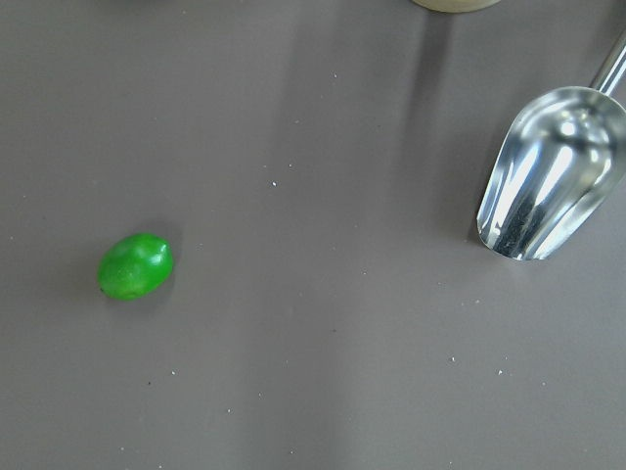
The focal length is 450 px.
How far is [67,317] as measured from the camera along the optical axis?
43.6 centimetres

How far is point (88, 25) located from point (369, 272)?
0.38 metres

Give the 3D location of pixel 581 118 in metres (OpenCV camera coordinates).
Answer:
(0.220, -0.094, 0.371)

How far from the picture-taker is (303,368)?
0.41 metres

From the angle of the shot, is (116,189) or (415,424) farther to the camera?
(116,189)

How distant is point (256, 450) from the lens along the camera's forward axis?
406mm

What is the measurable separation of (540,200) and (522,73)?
4.85 inches

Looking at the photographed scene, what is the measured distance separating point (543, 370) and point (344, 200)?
226 mm

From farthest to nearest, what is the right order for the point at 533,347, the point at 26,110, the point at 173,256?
1. the point at 26,110
2. the point at 173,256
3. the point at 533,347

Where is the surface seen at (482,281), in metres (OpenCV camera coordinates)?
(0.149, 0.042, 0.400)

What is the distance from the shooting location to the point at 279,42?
1.442 ft

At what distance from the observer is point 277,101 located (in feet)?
1.42

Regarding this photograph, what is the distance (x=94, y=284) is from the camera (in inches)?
17.17

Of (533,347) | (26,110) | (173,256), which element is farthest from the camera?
(26,110)

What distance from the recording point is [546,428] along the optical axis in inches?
15.08

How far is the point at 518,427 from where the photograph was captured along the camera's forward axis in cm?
38.5

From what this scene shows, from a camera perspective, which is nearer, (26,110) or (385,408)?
(385,408)

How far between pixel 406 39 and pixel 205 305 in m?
0.31

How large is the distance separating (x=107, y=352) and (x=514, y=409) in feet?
1.22

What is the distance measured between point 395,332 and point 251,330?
13.1 cm

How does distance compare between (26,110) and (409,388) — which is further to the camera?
(26,110)

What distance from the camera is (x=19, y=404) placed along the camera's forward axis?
433mm

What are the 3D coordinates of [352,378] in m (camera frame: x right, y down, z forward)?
(0.034, 0.129, 0.403)
